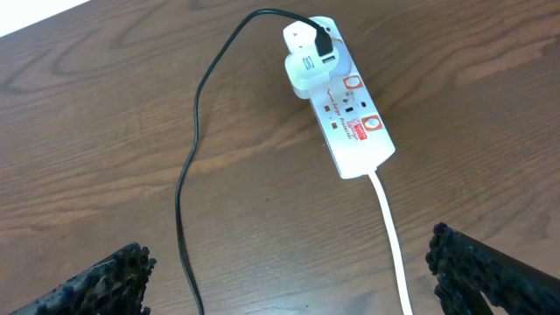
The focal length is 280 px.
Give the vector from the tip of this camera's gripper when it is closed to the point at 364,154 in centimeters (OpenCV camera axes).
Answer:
(9.4, -3.7, 21.2)

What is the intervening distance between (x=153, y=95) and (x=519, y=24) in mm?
475

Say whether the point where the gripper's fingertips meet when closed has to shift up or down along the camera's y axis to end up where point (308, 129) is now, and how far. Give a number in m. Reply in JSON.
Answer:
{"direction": "up", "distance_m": 0.067}

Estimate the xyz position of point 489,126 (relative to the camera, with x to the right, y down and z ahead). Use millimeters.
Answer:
(238, -33, 316)

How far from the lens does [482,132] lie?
31.6 cm

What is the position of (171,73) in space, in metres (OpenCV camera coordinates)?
(-0.151, -0.117, 0.402)

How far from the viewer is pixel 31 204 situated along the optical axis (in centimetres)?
38.6

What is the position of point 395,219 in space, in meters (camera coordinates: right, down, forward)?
(0.128, 0.068, 0.307)

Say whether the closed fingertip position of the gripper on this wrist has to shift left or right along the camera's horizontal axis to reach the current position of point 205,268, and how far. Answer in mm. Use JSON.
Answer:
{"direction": "left", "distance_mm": 83}

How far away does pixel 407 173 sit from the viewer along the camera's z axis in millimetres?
317

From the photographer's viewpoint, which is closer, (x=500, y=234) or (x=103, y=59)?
(x=500, y=234)

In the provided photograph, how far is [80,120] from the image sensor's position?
1.337 feet

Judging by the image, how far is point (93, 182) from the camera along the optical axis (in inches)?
14.91

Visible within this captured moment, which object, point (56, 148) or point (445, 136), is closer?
point (445, 136)

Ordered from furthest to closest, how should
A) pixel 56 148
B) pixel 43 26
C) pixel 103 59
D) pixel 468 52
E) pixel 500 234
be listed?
pixel 43 26 > pixel 103 59 > pixel 56 148 > pixel 468 52 > pixel 500 234

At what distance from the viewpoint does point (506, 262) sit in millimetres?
67

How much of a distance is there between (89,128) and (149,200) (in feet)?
0.488

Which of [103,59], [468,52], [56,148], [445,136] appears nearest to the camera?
[445,136]

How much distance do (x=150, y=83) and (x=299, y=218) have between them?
282 millimetres

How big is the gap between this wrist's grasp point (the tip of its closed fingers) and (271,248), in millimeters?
236

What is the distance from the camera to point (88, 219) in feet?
1.203

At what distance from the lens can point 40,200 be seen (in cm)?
38.5

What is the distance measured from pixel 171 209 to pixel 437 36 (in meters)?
0.396

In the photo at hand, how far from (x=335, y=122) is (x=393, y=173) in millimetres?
87

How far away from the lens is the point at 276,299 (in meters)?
0.306

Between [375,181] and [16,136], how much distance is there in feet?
1.681

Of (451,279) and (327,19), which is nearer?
(451,279)
